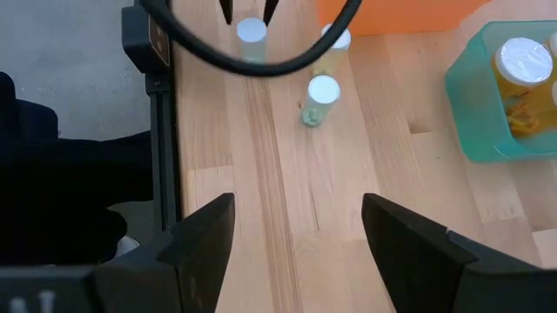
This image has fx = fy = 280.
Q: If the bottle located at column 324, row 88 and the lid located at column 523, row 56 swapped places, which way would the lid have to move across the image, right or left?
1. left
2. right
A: 1. left
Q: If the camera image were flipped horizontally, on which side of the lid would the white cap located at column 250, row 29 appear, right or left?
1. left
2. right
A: 2. right
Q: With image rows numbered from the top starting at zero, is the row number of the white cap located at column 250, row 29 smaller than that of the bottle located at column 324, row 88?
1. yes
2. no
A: 1. yes
